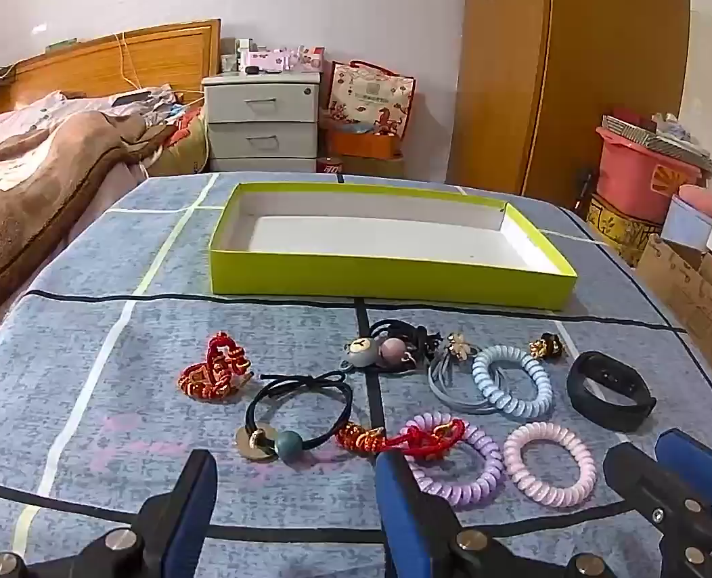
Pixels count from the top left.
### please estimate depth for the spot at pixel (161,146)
I'd say 1102 mm.

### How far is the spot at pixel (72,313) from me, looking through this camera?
234 mm or so.

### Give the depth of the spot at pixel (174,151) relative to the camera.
Close to 1143 mm.

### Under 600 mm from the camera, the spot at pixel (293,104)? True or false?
false

